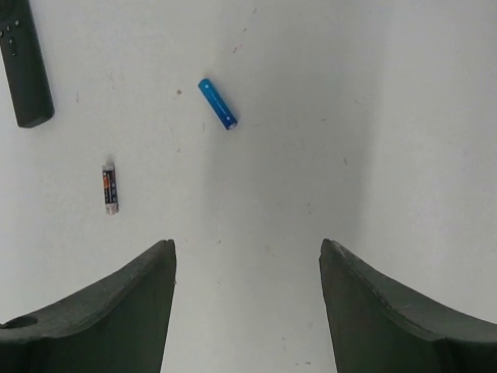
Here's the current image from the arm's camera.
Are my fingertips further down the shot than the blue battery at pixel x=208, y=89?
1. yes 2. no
1
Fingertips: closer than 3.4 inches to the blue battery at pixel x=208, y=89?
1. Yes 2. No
2
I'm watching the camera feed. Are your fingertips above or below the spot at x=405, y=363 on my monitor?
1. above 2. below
1
